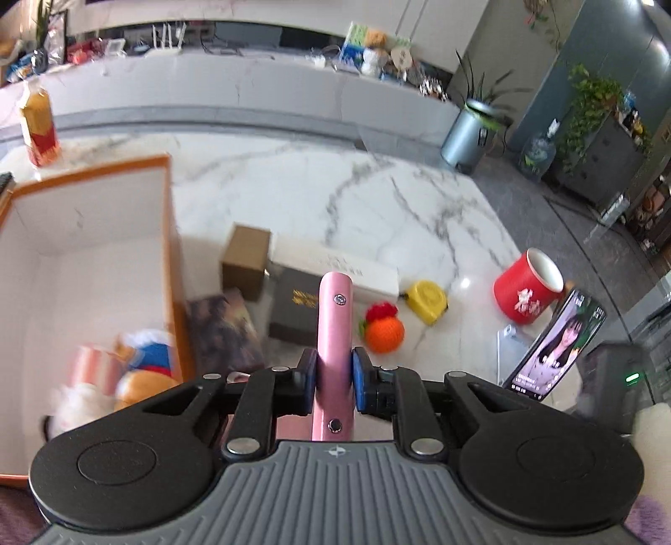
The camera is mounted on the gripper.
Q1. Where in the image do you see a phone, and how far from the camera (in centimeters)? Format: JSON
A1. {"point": [553, 339], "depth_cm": 28.2}

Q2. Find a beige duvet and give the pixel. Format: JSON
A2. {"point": null}

